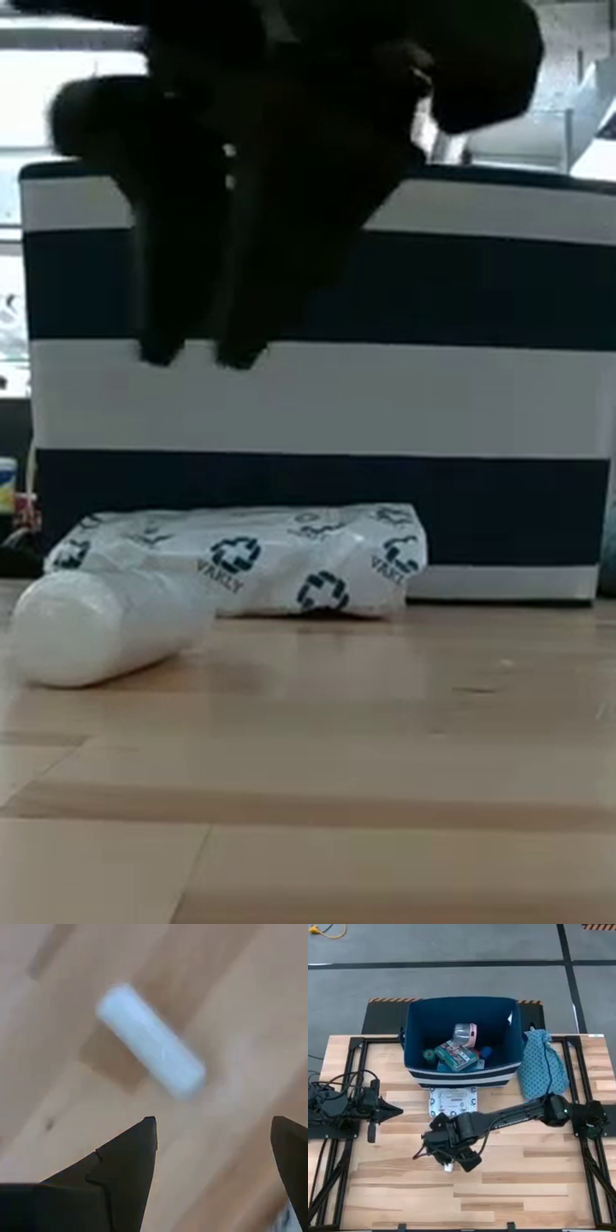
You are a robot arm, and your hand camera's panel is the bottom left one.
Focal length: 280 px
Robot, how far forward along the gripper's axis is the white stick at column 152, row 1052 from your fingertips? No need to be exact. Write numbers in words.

sixty-eight millimetres

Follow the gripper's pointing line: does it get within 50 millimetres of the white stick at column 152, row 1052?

yes

